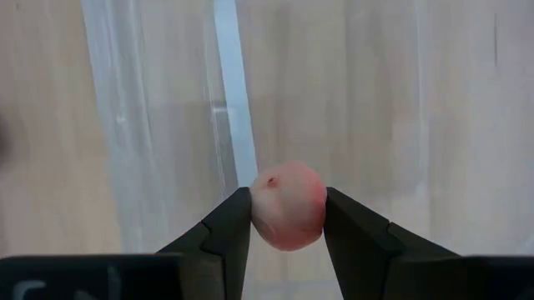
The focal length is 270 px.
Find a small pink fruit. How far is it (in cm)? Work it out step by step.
Position in the image: (288, 204)
Opposite edges: (286, 163), (293, 250)
Size in pixels = sqrt((293 - 286)^2 + (250 - 163)^2) = 87 px
Real size: about 3.3 cm
Distance from the camera = focal length * real size / size in pixels = 270 * 3.3 / 87 = 10.2 cm
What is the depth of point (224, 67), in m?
0.16
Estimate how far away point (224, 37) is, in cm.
15.6
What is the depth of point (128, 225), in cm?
16.5
